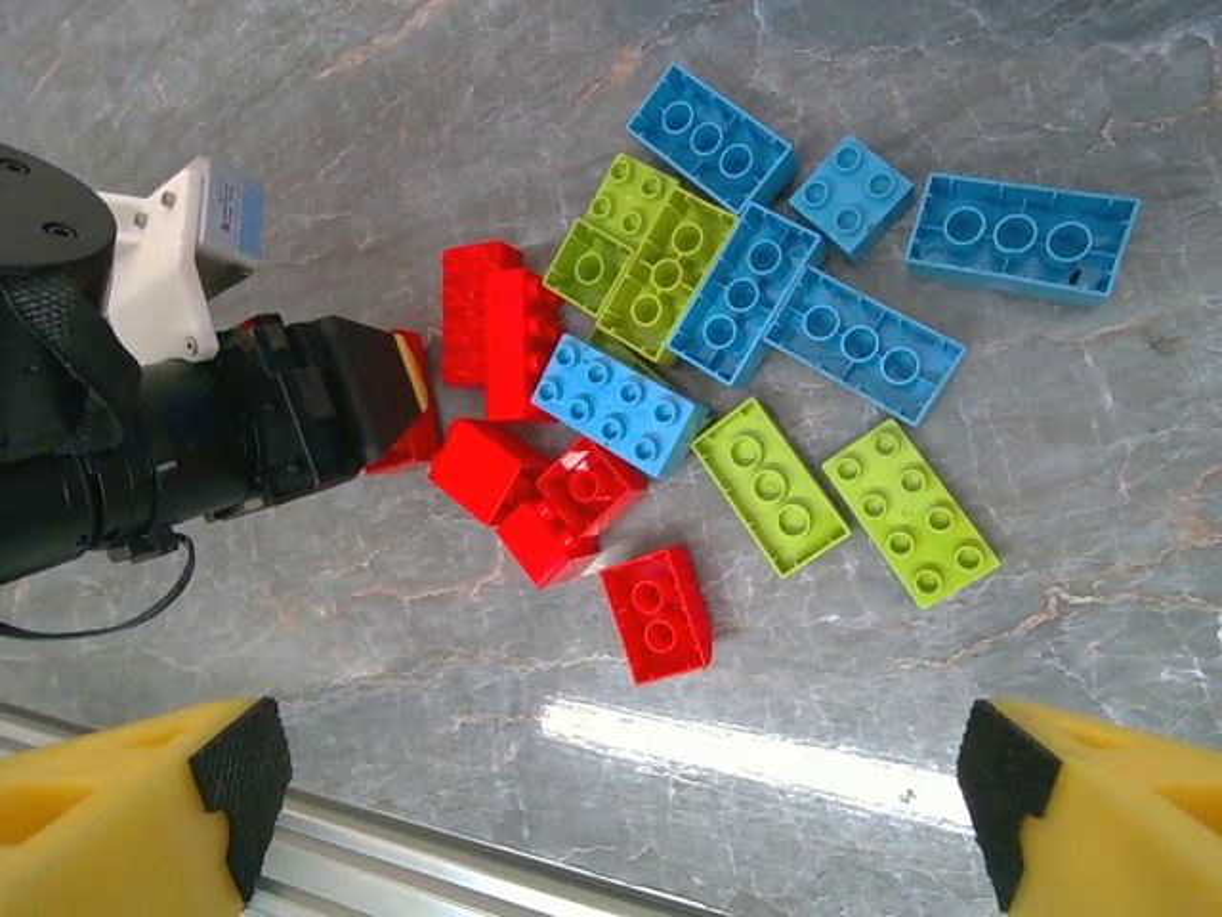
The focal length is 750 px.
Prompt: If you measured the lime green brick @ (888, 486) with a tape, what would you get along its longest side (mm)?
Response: 62 mm.

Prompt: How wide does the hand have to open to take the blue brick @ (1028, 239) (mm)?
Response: 35 mm.

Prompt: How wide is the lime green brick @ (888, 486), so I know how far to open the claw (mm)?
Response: 31 mm.

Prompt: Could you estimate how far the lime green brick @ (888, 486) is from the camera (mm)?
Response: 272 mm.

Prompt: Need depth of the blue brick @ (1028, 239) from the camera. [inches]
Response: 9.8 in.

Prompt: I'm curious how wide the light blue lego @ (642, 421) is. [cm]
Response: 3.0 cm.

